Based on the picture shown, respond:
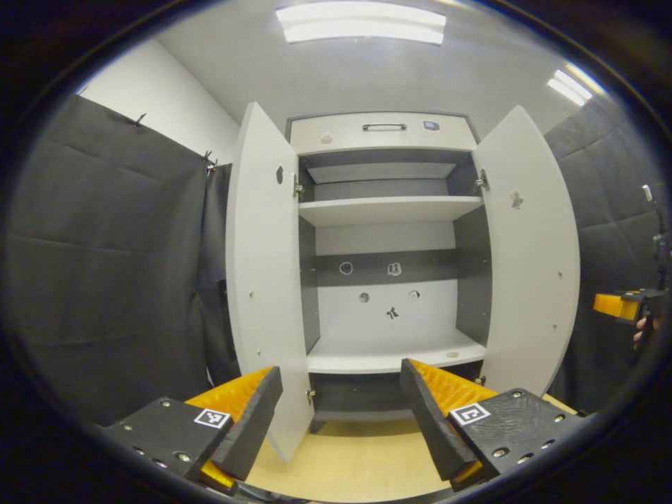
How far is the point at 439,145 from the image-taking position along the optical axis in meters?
0.487

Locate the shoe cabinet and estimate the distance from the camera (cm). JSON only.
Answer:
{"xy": [384, 133], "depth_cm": 51.4}

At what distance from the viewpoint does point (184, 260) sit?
907 millimetres

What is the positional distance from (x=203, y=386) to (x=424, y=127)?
152.3 centimetres

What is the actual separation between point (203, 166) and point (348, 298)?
1.176 m

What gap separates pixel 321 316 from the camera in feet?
2.594

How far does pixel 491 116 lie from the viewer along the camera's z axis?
52.96 inches

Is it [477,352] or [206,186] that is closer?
[477,352]

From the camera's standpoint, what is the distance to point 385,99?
1588mm

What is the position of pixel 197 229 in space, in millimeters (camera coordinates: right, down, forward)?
(-704, -131, 982)

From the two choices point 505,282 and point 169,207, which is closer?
point 505,282

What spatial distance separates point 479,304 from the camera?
518mm

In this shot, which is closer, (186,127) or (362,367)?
(362,367)

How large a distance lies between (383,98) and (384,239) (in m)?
1.790

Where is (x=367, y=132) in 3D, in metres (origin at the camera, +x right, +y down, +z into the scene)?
(0.084, -0.367, 0.522)

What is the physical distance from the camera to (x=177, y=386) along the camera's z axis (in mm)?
642

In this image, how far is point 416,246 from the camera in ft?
2.424

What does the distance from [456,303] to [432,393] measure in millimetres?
709
